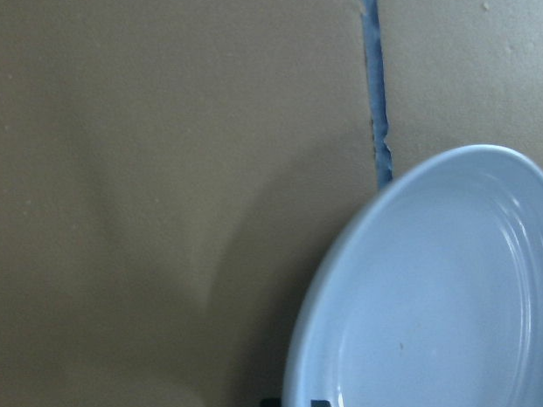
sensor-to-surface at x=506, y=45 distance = 22.7cm.
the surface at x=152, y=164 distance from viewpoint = 14.6cm.
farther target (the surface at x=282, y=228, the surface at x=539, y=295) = The surface at x=539, y=295.
